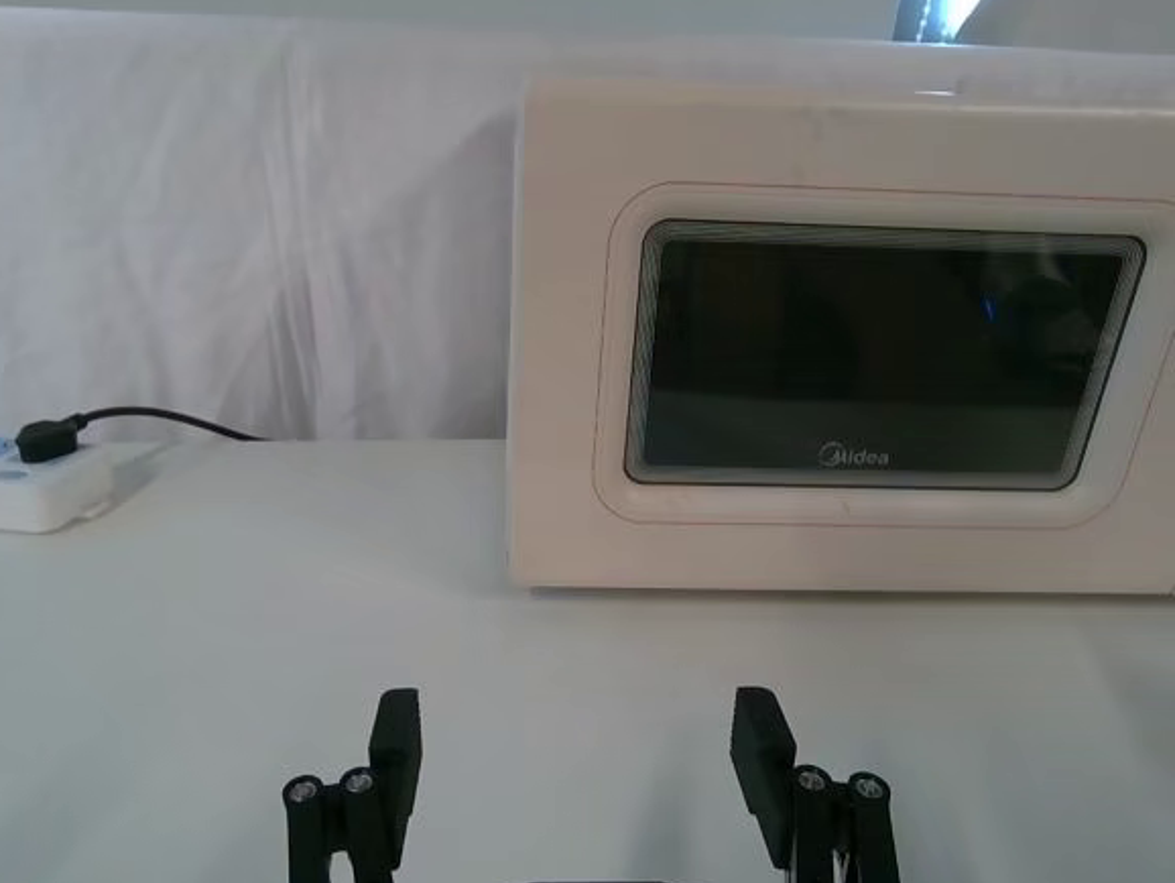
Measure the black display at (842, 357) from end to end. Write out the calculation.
Real size ≈ 22.8 cm
Edges: (634, 350), (1108, 367)
Apparent size = √((1108 - 634)² + (367 - 350)²) = 474 px
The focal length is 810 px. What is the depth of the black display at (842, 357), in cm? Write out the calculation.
Distance from the camera = focal length × real size / apparent size = 810 × 22.8 / 474 = 39.0 cm
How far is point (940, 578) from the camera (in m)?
0.413
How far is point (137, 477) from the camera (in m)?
0.551
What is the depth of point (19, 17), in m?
0.566
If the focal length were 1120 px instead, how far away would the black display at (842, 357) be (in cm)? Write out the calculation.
Distance from the camera = focal length × real size / apparent size = 1120 × 22.8 / 474 = 53.9 cm
